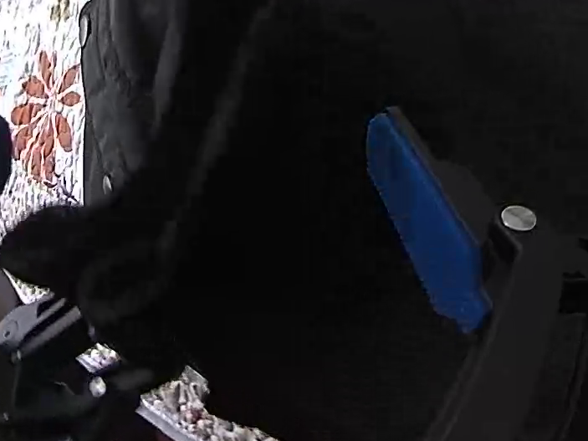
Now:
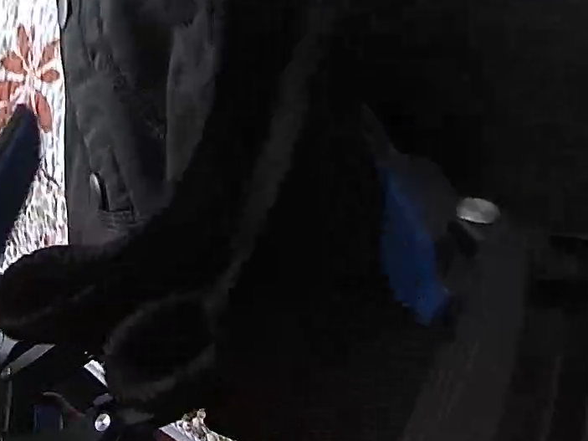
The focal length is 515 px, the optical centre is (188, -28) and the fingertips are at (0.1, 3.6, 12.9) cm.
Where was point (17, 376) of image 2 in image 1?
[28, 358]
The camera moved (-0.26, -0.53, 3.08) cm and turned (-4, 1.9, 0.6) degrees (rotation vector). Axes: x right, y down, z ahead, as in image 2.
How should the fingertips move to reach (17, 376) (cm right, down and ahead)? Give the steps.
Match in image 1: (28, 358)
Lens distortion: too large to triangulate
Depth ≈ 16.9 cm
Right of the camera ≈ -7.7 cm
Down from the camera ≈ 18.3 cm
Offset = (right, down, depth) − fingertips = (-7.7, 18.3, 16.9) − (0.1, 3.6, 12.9) = (-7.8, 14.7, 4.0) cm
Would closing now pinch that exact spot? no
